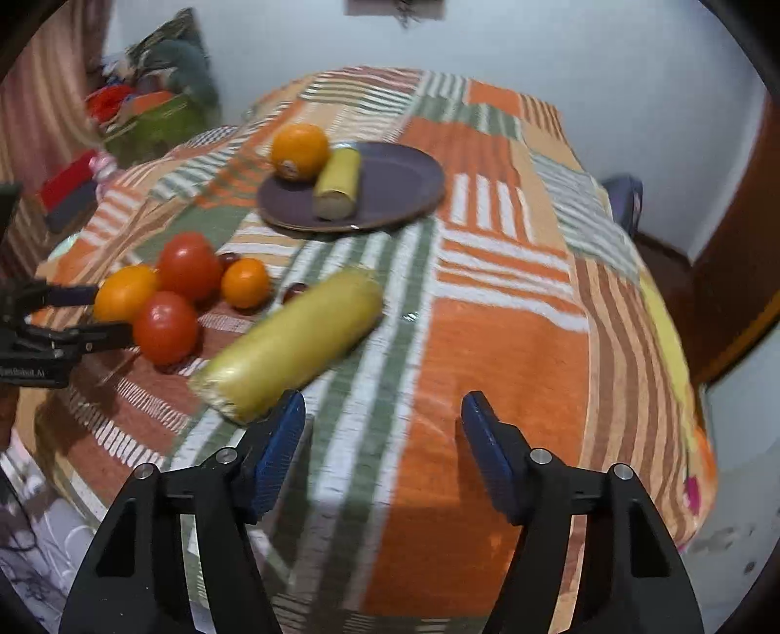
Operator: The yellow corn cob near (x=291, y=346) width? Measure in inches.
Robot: 1.5 inches
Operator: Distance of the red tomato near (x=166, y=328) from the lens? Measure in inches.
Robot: 5.7 inches
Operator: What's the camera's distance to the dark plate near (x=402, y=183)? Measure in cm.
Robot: 28.2 centimeters
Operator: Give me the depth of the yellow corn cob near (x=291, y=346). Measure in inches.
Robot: 5.5 inches
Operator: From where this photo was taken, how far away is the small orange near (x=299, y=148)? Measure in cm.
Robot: 26.3 centimeters
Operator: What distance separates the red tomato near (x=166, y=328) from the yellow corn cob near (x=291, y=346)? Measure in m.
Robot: 0.083 meters
